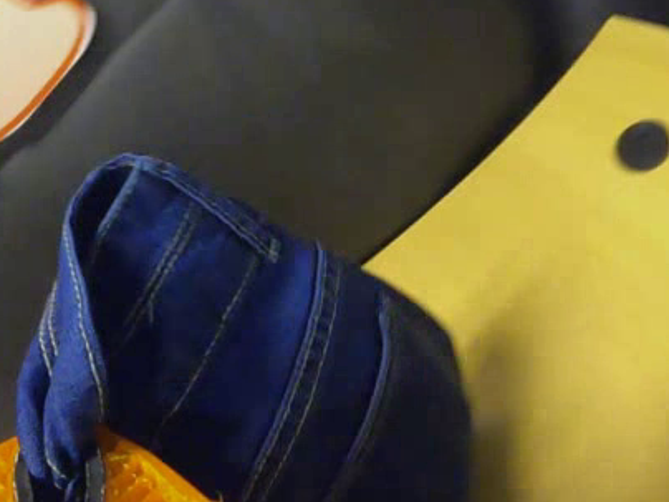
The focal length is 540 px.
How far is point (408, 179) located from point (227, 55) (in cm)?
20.5

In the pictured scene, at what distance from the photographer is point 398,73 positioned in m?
0.43

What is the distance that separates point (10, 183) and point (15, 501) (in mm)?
317

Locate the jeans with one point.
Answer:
[222, 348]

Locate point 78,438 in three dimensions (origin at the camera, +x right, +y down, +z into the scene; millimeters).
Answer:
(-55, 52, 110)

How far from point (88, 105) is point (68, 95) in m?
0.02

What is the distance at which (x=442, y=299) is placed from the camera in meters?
0.43

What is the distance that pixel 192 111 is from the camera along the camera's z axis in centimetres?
36.2

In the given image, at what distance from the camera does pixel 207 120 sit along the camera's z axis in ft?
1.21

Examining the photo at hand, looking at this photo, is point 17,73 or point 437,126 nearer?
point 17,73

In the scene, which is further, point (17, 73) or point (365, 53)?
point (365, 53)

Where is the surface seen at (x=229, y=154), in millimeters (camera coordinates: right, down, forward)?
(-77, -81, 390)

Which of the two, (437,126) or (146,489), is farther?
(437,126)

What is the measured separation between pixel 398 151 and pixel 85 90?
267 millimetres

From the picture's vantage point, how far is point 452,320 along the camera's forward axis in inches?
16.27

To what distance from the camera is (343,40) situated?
1.283 ft

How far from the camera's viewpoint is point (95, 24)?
0.30 metres

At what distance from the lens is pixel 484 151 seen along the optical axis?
0.51 metres
